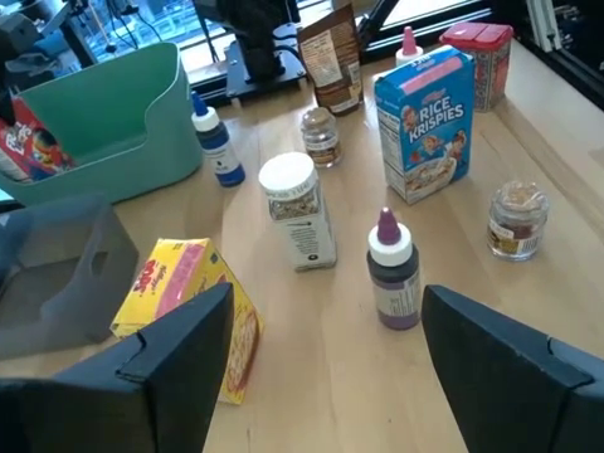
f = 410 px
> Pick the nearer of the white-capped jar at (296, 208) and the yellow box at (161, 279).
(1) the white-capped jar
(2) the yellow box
2
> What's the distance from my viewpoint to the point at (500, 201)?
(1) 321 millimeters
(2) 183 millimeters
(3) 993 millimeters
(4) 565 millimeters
1
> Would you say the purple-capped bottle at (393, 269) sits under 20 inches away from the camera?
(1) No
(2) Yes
2
